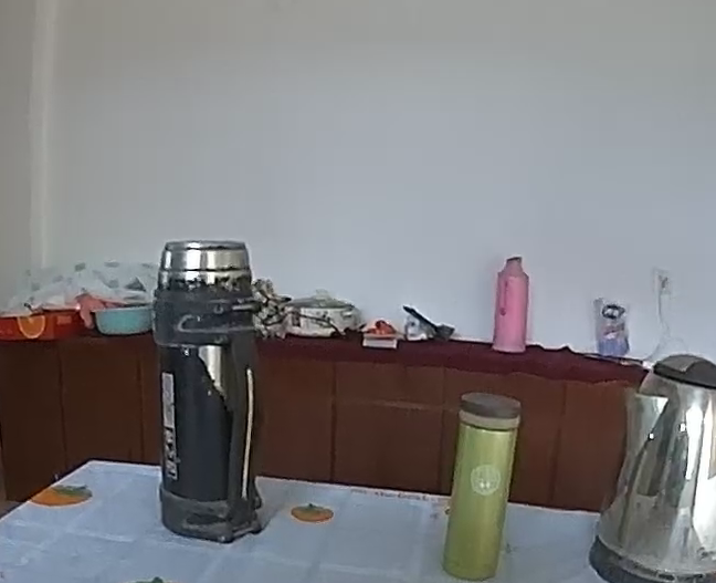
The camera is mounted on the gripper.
| the spot at pixel [137, 414] depth estimate | 2.6 meters |
| measured depth of the spot at pixel [541, 406] | 2.3 meters |
| more distant: the spot at pixel [66, 248] or the spot at pixel [577, 332] | the spot at pixel [66, 248] |
| true distance the spot at pixel [137, 414] to the spot at pixel [9, 385] | 0.7 meters |
| the spot at pixel [9, 385] range from camera | 2.7 meters |
| the spot at pixel [349, 30] depth | 2.8 meters |
| the spot at pixel [439, 323] depth from viewpoint | 2.7 meters |
